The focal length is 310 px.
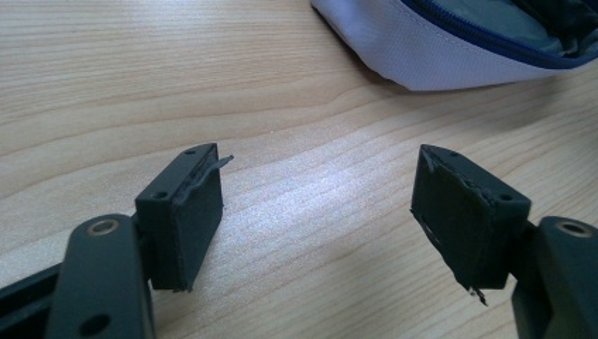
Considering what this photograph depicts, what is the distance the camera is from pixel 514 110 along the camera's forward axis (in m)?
0.198

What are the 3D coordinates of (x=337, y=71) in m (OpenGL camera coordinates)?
(0.021, 0.053, -0.164)

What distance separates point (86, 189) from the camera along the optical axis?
0.098 m

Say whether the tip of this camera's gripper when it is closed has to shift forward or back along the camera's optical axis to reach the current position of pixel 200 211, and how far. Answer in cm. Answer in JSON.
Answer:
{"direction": "back", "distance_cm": 3.3}

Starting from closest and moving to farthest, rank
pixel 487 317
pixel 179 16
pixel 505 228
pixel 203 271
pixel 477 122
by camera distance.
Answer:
1. pixel 505 228
2. pixel 203 271
3. pixel 487 317
4. pixel 179 16
5. pixel 477 122

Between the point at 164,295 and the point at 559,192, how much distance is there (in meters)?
0.203

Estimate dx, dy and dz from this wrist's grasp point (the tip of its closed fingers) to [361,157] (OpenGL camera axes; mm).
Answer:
(19, 8, -28)

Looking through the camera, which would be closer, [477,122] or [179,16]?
[179,16]

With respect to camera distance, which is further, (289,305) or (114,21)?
(114,21)

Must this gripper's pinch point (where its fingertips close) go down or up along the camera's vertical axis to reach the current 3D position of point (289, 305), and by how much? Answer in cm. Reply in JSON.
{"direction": "down", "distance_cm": 4.2}

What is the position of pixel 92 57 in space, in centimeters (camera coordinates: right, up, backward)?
(-8.4, 4.6, -12.3)

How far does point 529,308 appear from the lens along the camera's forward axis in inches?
2.47

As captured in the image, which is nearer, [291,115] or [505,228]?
[505,228]

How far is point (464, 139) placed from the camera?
6.60 inches

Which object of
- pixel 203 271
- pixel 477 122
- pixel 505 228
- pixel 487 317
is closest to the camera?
pixel 505 228

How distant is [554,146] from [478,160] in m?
0.073

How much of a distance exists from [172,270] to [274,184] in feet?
0.187

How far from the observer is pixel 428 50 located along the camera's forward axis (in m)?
0.141

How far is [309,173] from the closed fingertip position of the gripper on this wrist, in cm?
1.6

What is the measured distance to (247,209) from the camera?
0.111 m

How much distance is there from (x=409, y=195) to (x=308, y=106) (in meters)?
0.062

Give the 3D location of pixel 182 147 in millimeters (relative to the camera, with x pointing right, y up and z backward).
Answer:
(-44, 8, -115)

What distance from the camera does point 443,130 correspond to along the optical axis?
166 millimetres

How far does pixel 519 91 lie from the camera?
0.698 feet

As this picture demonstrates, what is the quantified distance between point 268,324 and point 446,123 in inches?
5.49

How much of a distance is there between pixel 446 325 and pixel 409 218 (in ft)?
0.137

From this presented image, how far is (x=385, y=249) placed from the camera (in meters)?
0.119
